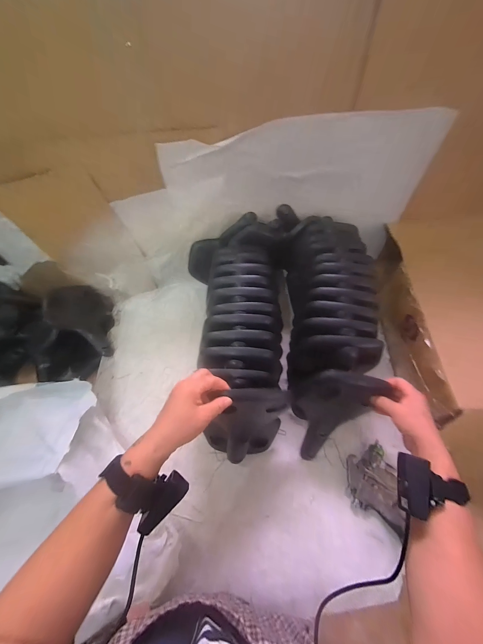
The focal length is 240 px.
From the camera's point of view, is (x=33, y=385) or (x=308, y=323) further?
(x=33, y=385)

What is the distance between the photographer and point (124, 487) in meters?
0.279

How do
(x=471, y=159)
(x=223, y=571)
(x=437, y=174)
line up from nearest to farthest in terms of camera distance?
(x=223, y=571), (x=471, y=159), (x=437, y=174)

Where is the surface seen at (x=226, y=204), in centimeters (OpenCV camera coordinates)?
(-4.0, -30.7, 63.1)

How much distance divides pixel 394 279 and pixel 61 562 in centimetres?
78.2

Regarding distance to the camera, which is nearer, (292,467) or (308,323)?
(308,323)

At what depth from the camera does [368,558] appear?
18.04 inches

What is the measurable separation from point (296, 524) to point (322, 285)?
49.7 centimetres

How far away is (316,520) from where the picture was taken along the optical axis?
49.6 cm

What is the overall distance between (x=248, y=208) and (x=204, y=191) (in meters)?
0.129

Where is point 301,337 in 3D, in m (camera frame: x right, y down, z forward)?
(0.124, 0.032, 0.500)

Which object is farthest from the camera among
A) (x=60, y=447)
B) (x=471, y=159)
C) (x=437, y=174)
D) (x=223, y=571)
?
(x=437, y=174)

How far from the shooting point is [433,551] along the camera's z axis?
0.286m

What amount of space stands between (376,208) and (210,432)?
703 millimetres

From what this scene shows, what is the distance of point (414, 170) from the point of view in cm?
56.3

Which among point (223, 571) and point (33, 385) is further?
point (33, 385)

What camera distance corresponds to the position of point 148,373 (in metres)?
0.681

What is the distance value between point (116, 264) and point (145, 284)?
0.102 m

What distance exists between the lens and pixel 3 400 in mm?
576

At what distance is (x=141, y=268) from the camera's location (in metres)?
0.759

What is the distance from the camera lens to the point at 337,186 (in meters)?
0.622

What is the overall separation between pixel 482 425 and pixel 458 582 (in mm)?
314

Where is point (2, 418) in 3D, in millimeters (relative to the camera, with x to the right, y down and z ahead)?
(-575, 233, 581)
